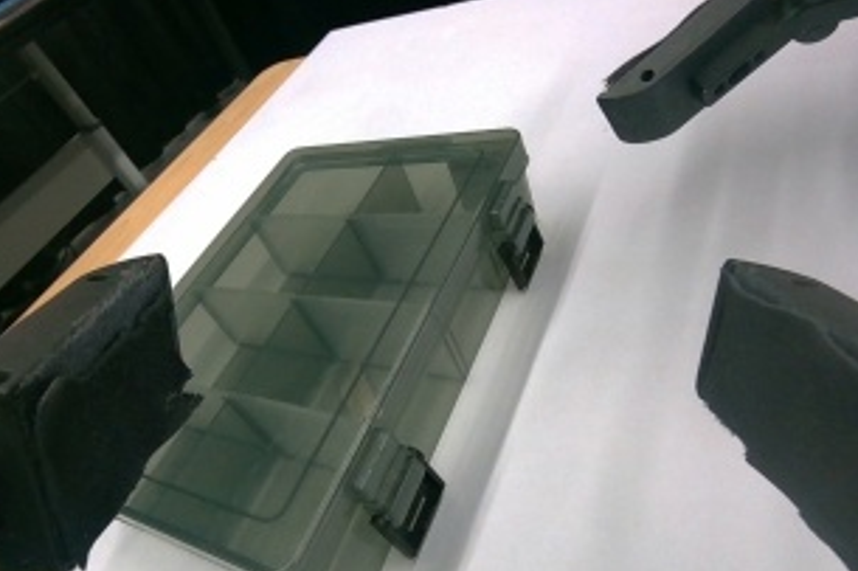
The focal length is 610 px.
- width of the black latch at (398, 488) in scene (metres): 0.025
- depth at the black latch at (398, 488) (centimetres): 18.3
